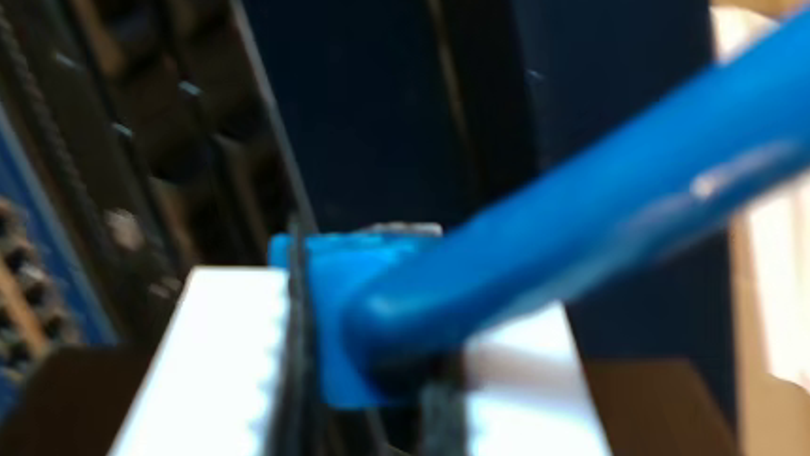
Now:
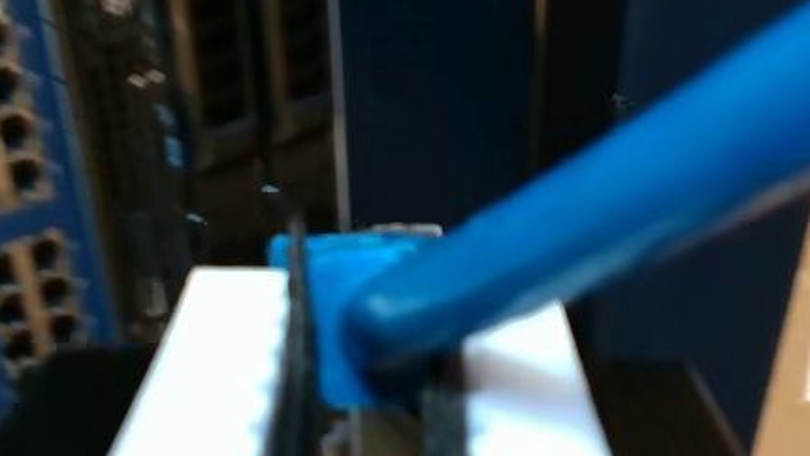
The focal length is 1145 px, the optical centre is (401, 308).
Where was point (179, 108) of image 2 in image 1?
hidden
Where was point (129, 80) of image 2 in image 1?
[152, 289]
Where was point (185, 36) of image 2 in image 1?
[188, 241]
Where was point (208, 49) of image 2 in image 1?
[208, 244]
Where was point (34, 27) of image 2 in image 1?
[69, 274]
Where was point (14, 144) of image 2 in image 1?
hidden
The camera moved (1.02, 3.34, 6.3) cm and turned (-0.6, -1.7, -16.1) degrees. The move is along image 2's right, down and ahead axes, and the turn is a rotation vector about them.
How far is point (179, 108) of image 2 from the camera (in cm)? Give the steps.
Same point in image 1: hidden, so can't triangulate
Depth ≈ 34.3 cm
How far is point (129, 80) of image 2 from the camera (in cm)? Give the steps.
Same point in image 1: (152, 289)
Lens distortion: small
With the camera's turn undone = (152, 289) rotated by (0.6, 1.7, 16.1) degrees = (203, 214)
Shift in y = 214 − 80 = 134 px
Pixels from centre = 214 − 308 = -94 px
Depth = (focal length × move down − pixels from centre × move ahead) / shift = (1145 × 3.34 − (-94) × 6.3) / 134 = (3824.3 − (-592.2)) / 134 = 4416.5 / 134 = 33.0 cm
